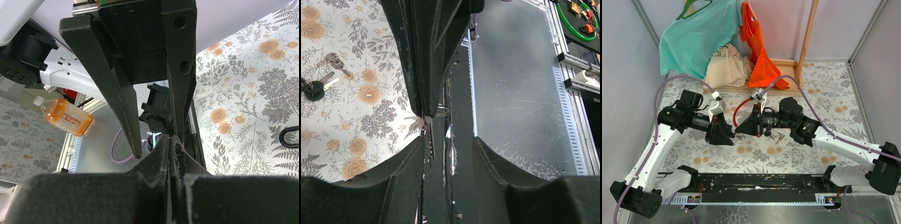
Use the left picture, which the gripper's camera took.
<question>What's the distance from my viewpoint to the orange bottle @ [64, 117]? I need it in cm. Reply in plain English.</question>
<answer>Looking through the camera, the orange bottle @ [64, 117] is about 70.0 centimeters away.</answer>
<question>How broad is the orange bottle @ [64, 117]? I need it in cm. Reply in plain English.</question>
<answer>The physical width of the orange bottle @ [64, 117] comes out to 9.7 centimeters.</answer>
